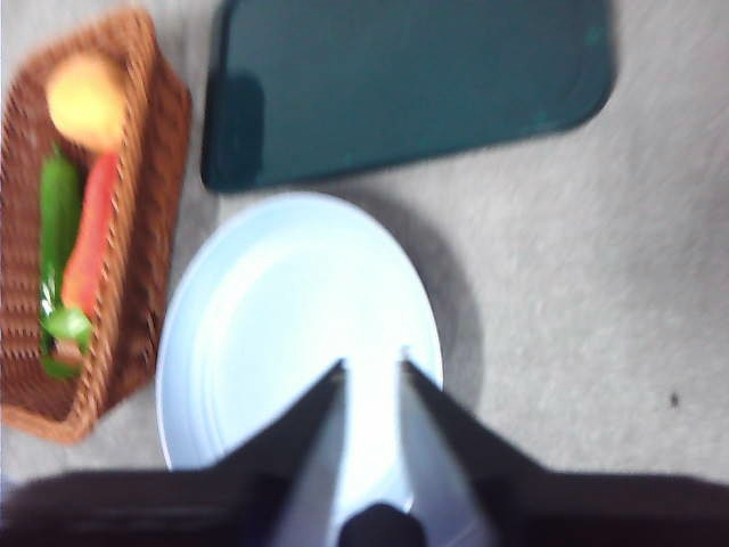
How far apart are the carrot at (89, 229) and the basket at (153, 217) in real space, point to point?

Roughly 59 millimeters.

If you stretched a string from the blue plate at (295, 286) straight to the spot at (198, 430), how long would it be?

Roughly 103 millimeters.

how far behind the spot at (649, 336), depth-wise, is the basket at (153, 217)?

Roughly 125 millimeters.

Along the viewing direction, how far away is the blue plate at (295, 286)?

Roughly 314 millimeters.

